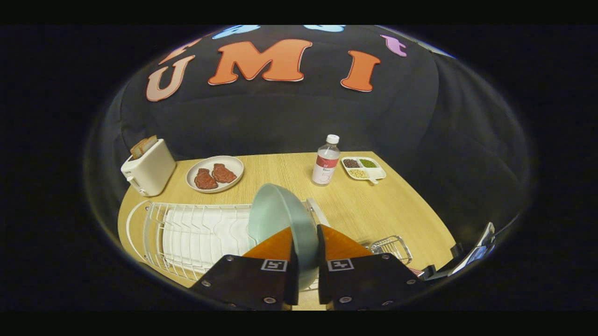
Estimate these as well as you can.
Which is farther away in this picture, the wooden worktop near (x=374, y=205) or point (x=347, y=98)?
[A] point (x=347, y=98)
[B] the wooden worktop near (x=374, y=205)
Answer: A
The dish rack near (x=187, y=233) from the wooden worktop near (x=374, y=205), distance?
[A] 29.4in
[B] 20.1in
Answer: B
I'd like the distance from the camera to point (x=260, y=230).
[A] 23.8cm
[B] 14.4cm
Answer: A
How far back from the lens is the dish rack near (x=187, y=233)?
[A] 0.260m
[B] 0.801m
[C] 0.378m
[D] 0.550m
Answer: A
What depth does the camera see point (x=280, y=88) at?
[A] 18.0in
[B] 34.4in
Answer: A
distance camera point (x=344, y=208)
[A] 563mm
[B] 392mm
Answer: B
